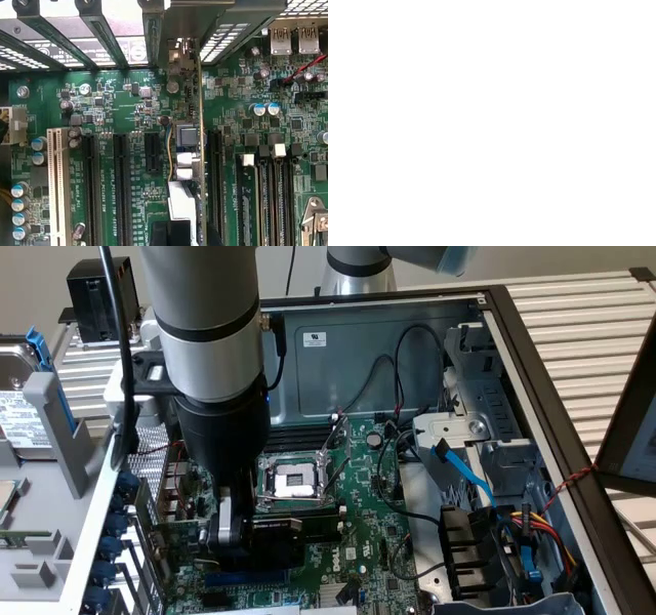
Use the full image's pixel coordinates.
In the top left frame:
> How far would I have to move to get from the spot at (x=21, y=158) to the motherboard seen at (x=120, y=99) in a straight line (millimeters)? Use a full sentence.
The vector from the spot at (x=21, y=158) to the motherboard seen at (x=120, y=99) has a length of 77 mm.
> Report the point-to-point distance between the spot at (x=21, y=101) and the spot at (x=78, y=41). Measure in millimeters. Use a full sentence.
The straight-line distance between the spot at (x=21, y=101) and the spot at (x=78, y=41) is 89 mm.
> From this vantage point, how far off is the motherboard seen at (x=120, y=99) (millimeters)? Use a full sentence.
The depth of the motherboard seen at (x=120, y=99) is 209 mm.
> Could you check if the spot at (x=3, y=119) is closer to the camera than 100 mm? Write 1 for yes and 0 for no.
0
